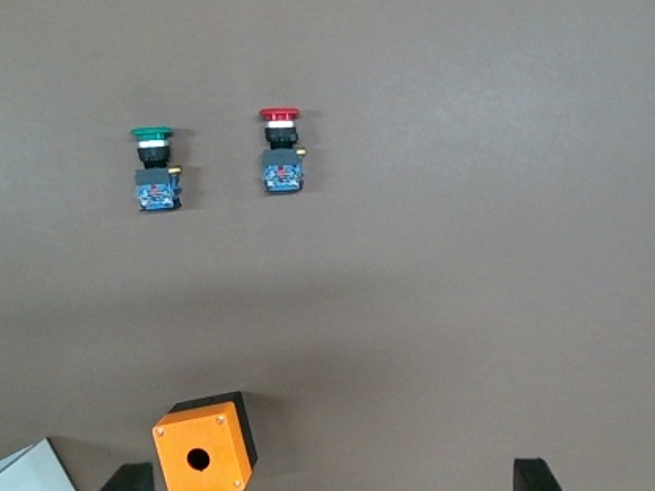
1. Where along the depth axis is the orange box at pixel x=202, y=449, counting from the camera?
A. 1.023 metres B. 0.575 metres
B.
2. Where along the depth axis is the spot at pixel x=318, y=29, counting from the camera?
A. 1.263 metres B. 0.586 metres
B.
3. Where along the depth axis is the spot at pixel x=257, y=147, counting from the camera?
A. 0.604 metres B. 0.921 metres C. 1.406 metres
A.
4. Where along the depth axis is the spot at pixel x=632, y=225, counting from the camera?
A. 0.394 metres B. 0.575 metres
B.
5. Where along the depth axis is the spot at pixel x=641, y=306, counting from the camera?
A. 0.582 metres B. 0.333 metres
A.
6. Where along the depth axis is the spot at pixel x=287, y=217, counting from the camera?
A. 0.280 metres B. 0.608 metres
B.
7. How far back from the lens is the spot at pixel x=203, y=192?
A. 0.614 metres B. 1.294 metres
A.
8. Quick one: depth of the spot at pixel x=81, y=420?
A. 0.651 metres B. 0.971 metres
A.
